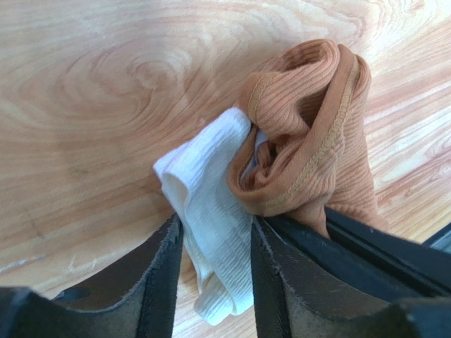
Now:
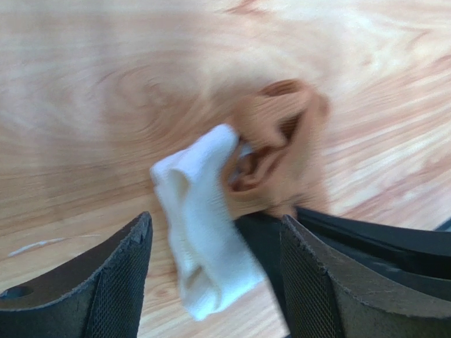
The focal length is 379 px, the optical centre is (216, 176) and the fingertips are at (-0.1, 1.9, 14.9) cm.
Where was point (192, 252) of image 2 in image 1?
[203, 257]
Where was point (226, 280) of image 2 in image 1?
[238, 288]
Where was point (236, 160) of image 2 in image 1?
[251, 150]
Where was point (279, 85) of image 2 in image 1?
[303, 48]
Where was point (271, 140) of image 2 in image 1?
[289, 127]
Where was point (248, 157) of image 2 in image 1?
[265, 145]
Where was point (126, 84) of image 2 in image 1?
[104, 68]
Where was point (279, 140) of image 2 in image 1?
[297, 126]
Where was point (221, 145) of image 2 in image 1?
[227, 137]
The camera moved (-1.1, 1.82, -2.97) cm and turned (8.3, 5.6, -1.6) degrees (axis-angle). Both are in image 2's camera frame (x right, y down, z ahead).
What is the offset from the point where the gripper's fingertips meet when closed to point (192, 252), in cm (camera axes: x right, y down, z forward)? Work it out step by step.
Same point in image 1: (203, 257)
Lens distortion: small
Without the rotation = (203, 257) rotated by (-8.3, -5.6, 1.6) degrees = (161, 317)
Disparity in y = 317 - 252 = 65 px
Pixels from centre = 317 - 176 = 141 px
Depth = (focal length * move down - pixels from centre * move ahead) / disparity = (379 * 1.82 - 141 * (-2.97)) / 65 = (689.78 - (-418.77)) / 65 = 1108.55 / 65 = 17.1 cm
Right of the camera = (x - centre x) * depth / focal length = (192 - 216) * 17.1 / 379 = -1.1 cm
Down from the camera = (y - centre y) * depth / focal length = (252 - 176) * 17.1 / 379 = 3.4 cm
From the fingertips = (right, down, depth) - fingertips = (-1.1, 3.4, 17.1) - (-0.1, 1.9, 14.9) = (-1.0, 1.5, 2.2) cm
Between the fingers? no
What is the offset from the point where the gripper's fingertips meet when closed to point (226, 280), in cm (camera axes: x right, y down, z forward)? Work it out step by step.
Same point in image 1: (238, 288)
Lens distortion: small
Without the rotation = (238, 288) rotated by (-8.3, -5.6, 1.6) degrees = (197, 351)
Disparity in y = 351 - 280 = 71 px
Pixels from centre = 351 - 176 = 175 px
Depth = (focal length * move down - pixels from centre * move ahead) / disparity = (379 * 1.82 - 175 * (-2.97)) / 71 = (689.78 - (-519.75)) / 71 = 1209.53 / 71 = 17.0 cm
Right of the camera = (x - centre x) * depth / focal length = (226 - 216) * 17.0 / 379 = 0.4 cm
Down from the camera = (y - centre y) * depth / focal length = (280 - 176) * 17.0 / 379 = 4.7 cm
From the fingertips = (right, down, depth) - fingertips = (0.4, 4.7, 17.0) - (-0.1, 1.9, 14.9) = (0.5, 2.8, 2.1) cm
Between the fingers? no
